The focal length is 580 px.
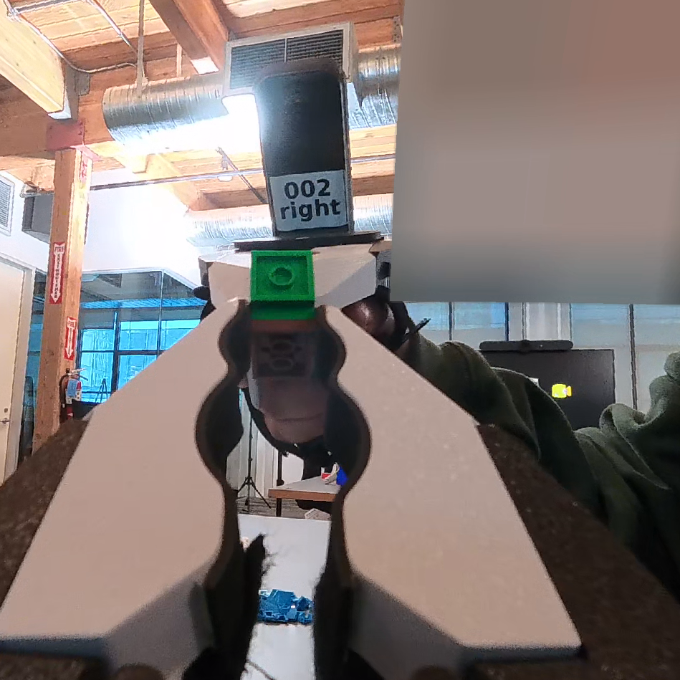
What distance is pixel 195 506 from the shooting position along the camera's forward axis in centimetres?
7.7

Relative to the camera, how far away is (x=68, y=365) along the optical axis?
388.4cm

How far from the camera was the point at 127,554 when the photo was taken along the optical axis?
0.226ft

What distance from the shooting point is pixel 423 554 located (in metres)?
0.074

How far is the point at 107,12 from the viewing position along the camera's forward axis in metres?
3.565

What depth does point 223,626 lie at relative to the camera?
7.2cm

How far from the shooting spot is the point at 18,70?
3550 mm

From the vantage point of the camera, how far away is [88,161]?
13.788 ft

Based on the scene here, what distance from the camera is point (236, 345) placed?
0.392 ft
